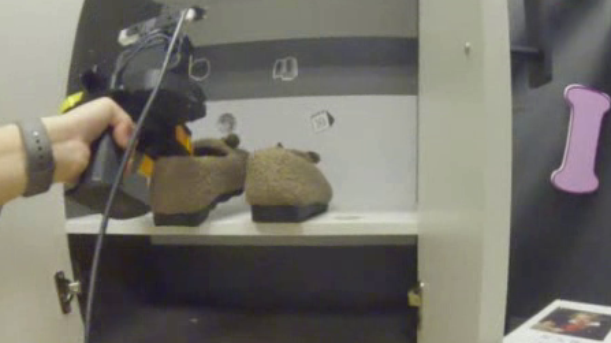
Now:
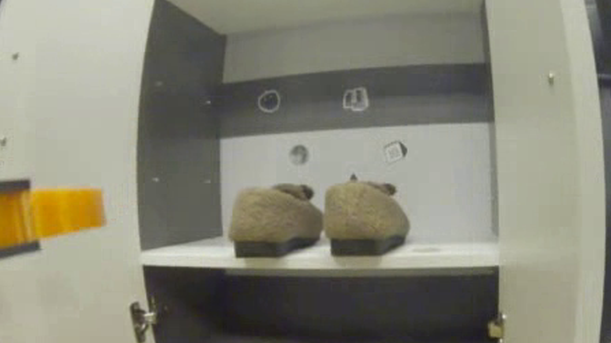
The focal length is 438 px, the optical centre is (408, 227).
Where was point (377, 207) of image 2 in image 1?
[299, 173]
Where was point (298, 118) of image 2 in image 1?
[227, 86]
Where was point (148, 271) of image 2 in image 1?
[72, 239]
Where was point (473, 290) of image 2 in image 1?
[394, 259]
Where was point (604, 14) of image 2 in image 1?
out of view
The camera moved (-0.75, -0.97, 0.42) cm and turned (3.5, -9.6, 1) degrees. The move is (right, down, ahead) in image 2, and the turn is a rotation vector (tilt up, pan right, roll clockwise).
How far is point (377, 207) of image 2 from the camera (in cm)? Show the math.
Match in image 1: (299, 173)
Lens distortion: too large to triangulate
Depth by eye ≈ 46.2 cm
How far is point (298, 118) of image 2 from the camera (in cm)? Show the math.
Match in image 1: (227, 86)
Lens distortion: too large to triangulate
Depth by eye ≈ 76.1 cm
